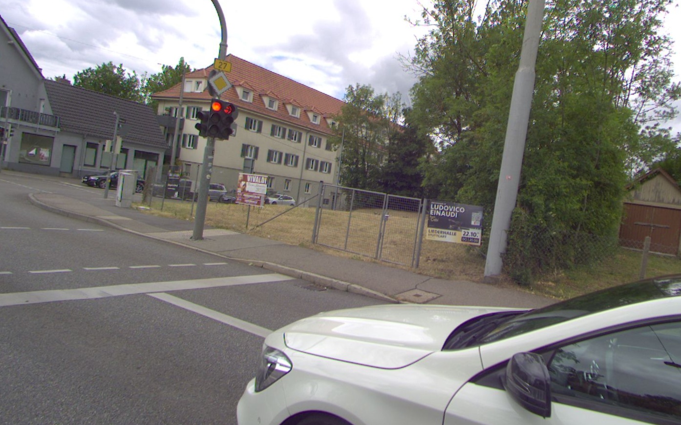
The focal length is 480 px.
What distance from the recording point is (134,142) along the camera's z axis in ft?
143

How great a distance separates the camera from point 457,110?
20821 millimetres

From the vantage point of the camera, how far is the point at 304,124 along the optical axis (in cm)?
5979

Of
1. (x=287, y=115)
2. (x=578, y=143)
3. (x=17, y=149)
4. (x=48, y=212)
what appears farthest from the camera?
(x=287, y=115)

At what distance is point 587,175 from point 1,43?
143ft

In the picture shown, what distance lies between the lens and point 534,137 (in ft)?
36.6

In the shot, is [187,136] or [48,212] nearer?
[48,212]

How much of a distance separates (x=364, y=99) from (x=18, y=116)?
1062 inches

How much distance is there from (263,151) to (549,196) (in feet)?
156

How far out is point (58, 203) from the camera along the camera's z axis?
16278 millimetres

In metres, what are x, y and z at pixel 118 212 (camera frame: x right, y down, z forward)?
(-6.68, -0.03, 15.55)

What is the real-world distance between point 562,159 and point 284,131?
48.8m

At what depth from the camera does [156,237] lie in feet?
38.9

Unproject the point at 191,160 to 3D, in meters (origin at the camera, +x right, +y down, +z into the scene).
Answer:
(-15.10, -5.21, 51.58)

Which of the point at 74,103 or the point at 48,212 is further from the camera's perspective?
the point at 74,103

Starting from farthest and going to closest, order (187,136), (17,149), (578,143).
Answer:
1. (187,136)
2. (17,149)
3. (578,143)

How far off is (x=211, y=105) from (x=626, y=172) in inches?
1721

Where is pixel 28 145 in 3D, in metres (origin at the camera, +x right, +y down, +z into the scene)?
(-24.75, -5.20, 41.45)

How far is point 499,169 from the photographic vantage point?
1111cm

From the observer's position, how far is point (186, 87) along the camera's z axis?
5351 cm

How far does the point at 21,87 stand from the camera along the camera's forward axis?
40453mm

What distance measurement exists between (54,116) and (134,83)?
15.0 metres

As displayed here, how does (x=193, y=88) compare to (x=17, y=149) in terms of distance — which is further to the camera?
(x=193, y=88)
